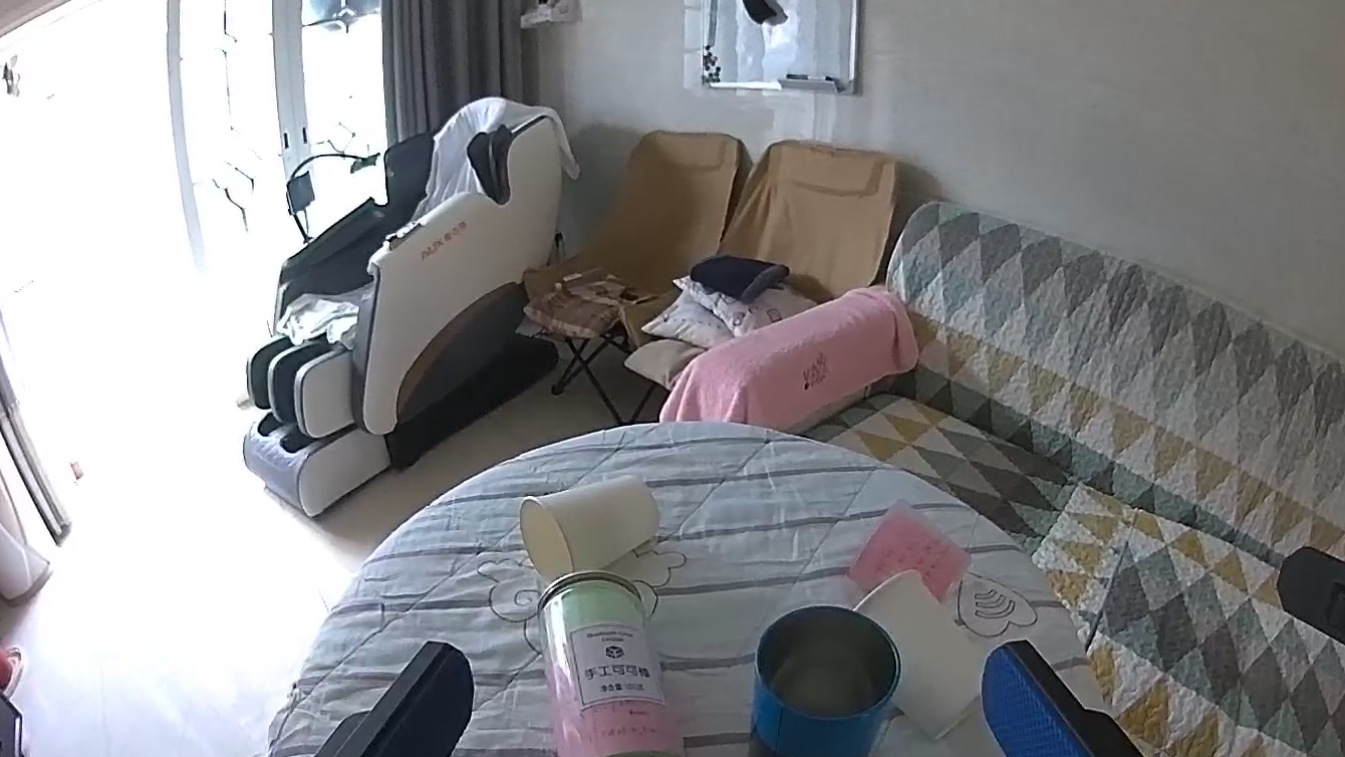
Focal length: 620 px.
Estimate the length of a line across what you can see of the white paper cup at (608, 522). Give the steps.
Actual size ≈ 10.3 cm
Edges: (523, 543), (657, 511)
Apparent size = √((657 − 523)² + (543 − 511)²) = 138 px
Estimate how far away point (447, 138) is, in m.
1.87
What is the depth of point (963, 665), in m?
0.33
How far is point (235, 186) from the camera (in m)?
1.77
